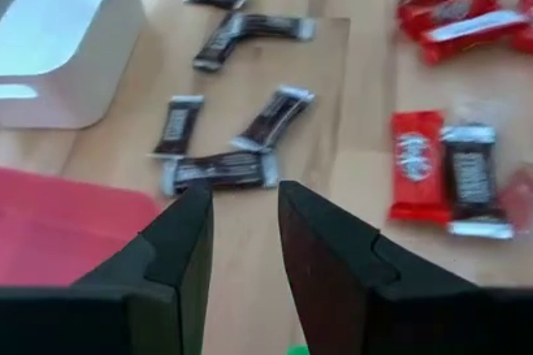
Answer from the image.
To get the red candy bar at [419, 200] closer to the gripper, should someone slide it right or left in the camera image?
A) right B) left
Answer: B)
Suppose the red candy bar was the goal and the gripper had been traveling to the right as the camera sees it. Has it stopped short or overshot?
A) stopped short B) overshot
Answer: A)
